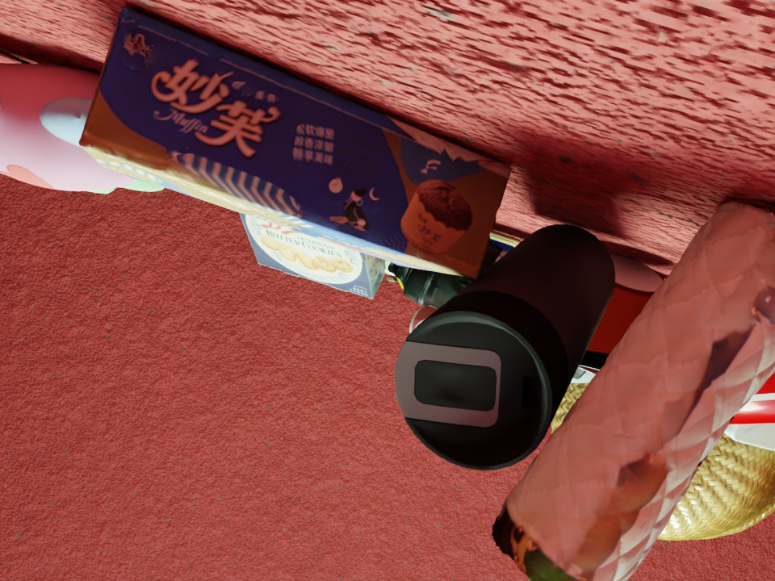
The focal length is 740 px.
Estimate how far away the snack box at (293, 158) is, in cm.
43.4
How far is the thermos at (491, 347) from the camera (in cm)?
46.3
